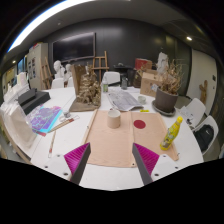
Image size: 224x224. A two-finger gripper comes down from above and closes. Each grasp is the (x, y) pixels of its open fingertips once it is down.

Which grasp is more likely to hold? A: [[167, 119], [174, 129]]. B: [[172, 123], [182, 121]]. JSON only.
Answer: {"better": "B", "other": "misses"}

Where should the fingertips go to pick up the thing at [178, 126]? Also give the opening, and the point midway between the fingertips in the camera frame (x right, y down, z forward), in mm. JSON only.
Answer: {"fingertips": [[173, 121], [182, 126]], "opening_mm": 59, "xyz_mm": [309, 59, 320]}

